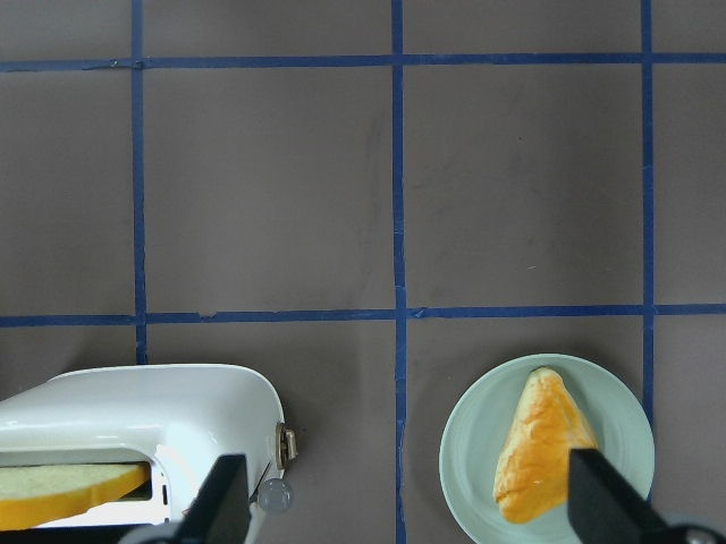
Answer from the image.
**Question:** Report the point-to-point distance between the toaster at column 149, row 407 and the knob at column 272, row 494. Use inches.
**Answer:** Roughly 4.1 inches

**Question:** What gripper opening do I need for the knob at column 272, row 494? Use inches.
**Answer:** Roughly 0.9 inches

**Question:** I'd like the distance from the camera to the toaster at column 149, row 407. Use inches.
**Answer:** Roughly 14.2 inches

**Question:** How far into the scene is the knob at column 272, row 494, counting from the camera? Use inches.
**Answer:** Roughly 14.0 inches

